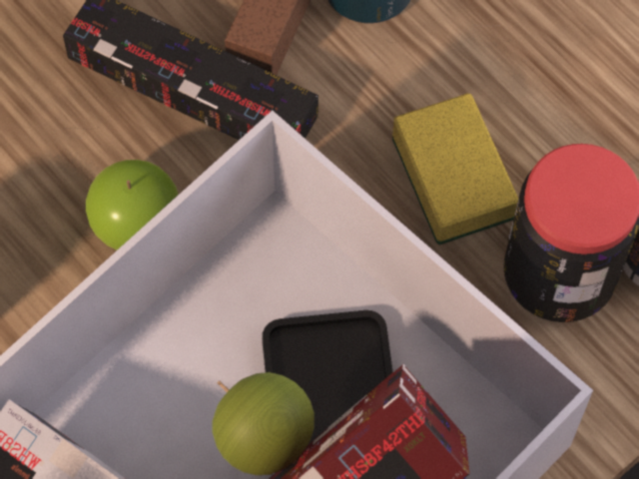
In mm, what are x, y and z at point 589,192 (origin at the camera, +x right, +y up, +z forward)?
(185, 32, 1331)

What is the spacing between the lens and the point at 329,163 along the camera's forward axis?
135.9 centimetres

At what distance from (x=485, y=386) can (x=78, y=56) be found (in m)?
0.409

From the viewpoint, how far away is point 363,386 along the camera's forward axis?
1413mm

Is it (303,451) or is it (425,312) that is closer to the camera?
(303,451)

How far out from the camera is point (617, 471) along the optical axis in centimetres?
139.6

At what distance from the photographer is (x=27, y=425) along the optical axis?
1.320 meters

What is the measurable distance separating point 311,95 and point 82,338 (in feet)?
0.851

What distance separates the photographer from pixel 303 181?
1415mm

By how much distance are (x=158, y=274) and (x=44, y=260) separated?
0.102 meters

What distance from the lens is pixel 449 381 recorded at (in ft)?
4.654

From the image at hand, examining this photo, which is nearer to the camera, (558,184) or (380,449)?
(380,449)

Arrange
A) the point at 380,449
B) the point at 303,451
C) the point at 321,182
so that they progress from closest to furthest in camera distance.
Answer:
the point at 380,449 → the point at 303,451 → the point at 321,182

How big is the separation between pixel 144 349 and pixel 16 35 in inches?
11.34

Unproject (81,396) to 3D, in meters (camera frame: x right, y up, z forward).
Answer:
(-0.173, -0.114, 1.412)

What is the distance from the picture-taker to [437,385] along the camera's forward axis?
1417 millimetres

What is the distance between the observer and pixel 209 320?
56.56 inches
